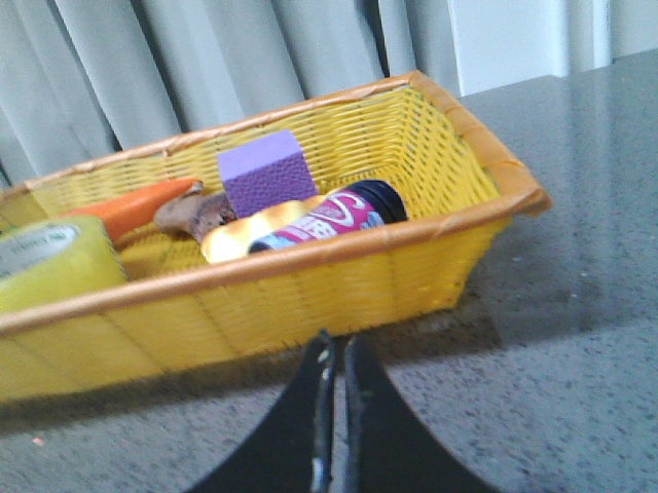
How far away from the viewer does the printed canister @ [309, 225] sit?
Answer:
250 mm
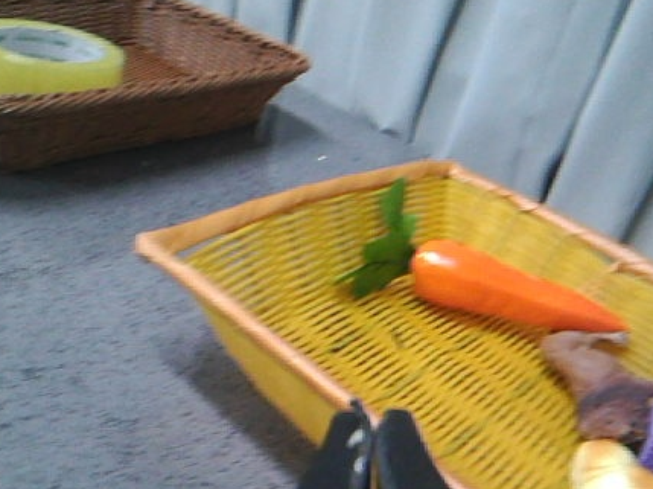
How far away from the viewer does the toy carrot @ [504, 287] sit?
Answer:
458 mm
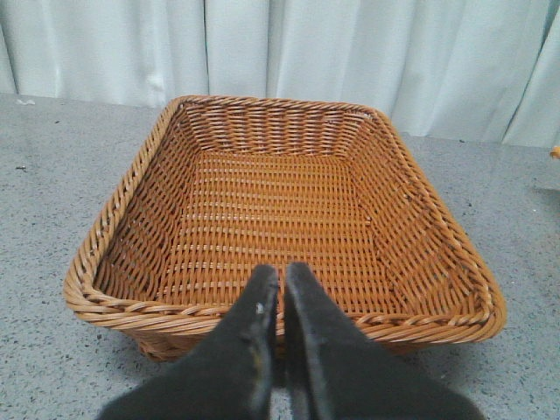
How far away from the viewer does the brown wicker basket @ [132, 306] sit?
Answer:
210 mm
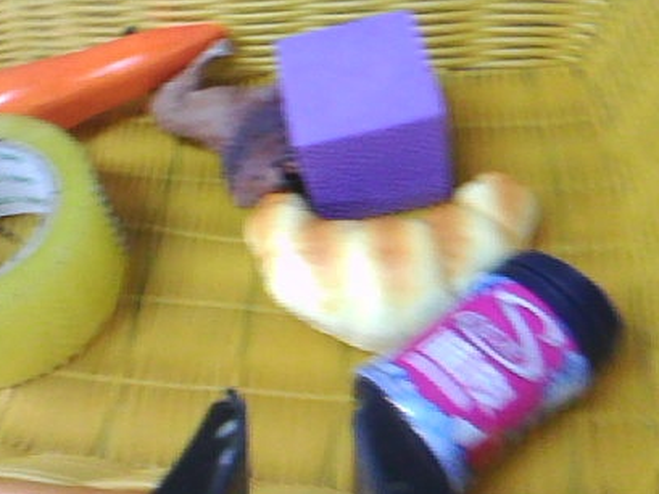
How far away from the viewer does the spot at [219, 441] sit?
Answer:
97 mm
